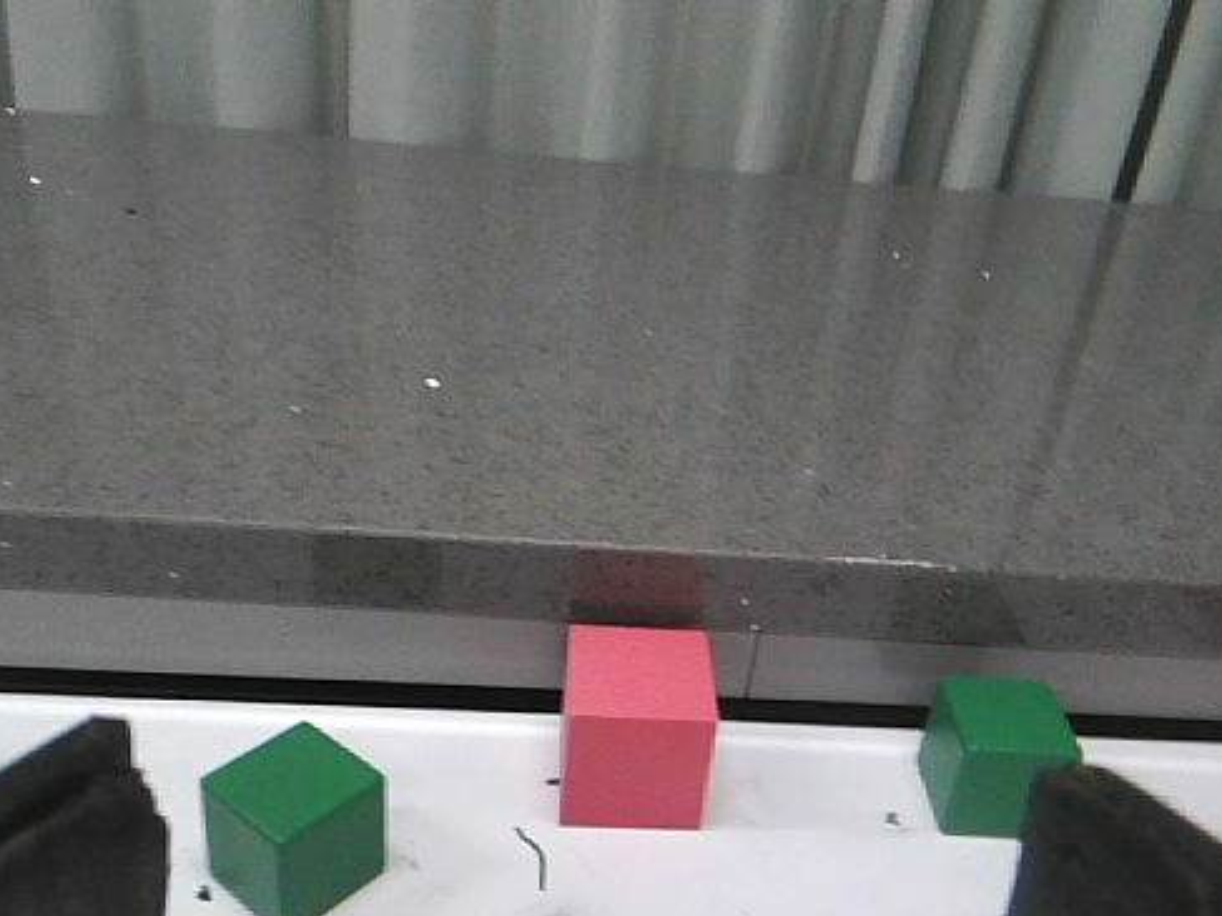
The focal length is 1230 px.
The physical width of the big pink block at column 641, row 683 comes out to 6.0 cm.
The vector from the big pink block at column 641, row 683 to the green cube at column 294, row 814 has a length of 14.2 cm.
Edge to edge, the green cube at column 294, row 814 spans 7.1 cm.
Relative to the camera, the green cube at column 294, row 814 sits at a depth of 43.4 cm.
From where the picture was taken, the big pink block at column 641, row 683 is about 49.4 cm away.
